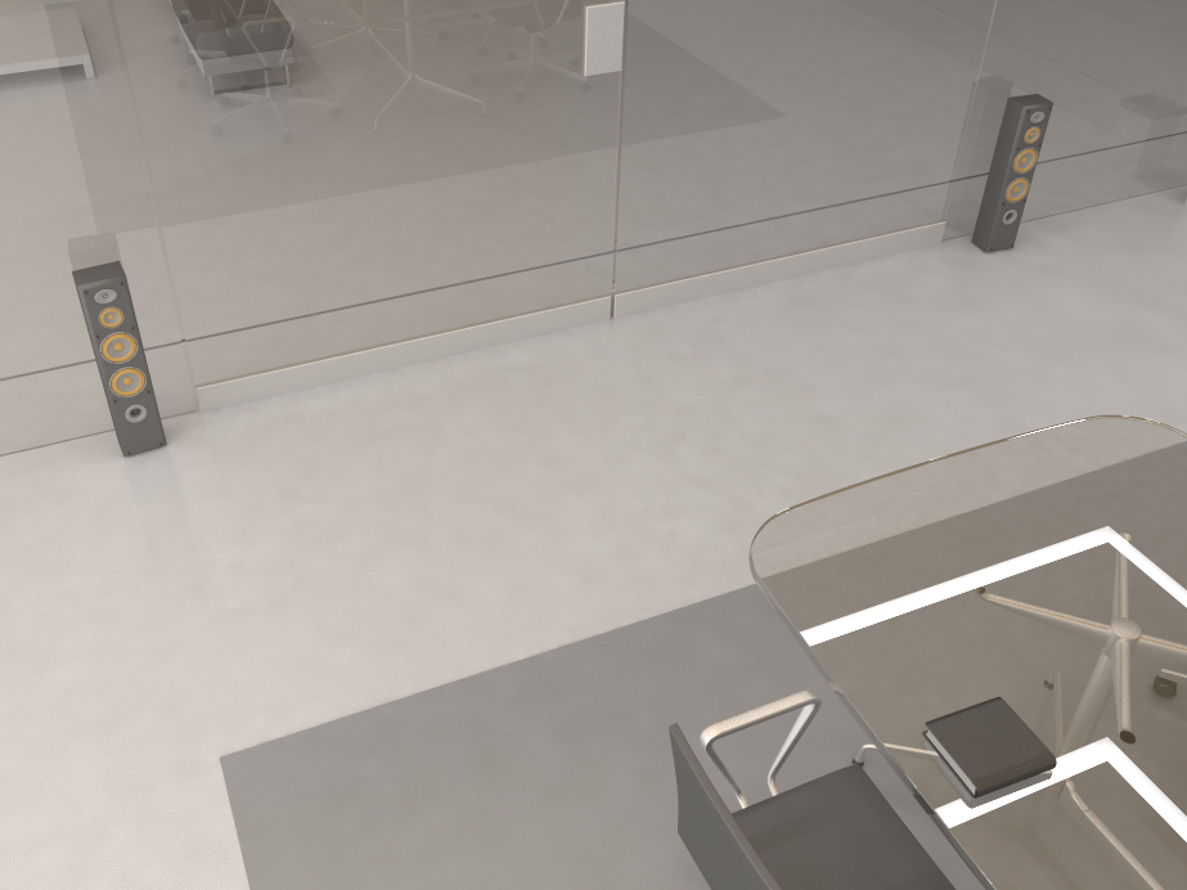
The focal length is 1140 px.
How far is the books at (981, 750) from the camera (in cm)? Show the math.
Edges: (962, 708), (1015, 791)
Actual span: about 18.7 cm
Apparent span = sqrt((1015 - 962)^2 + (791 - 708)^2) = 98 px
Distance = focal length * actual span / apparent span = 1140 * 18.7 / 98 = 217.5 cm
